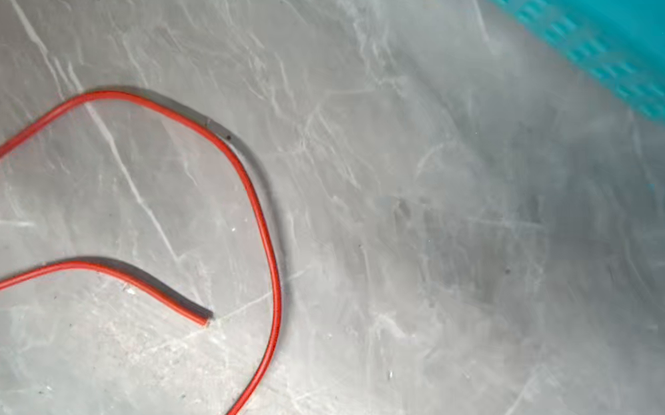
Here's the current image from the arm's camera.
[INFO] the surface at x=624, y=346 camera depth: 166 mm
[INFO] the surface at x=535, y=392 camera distance: 171 mm
[INFO] the surface at x=286, y=76 camera distance: 181 mm
[INFO] proximity winner the surface at x=595, y=345 vs the surface at x=75, y=186: The surface at x=595, y=345
[INFO] Euclidean the surface at x=75, y=186–the surface at x=624, y=346: 227 mm
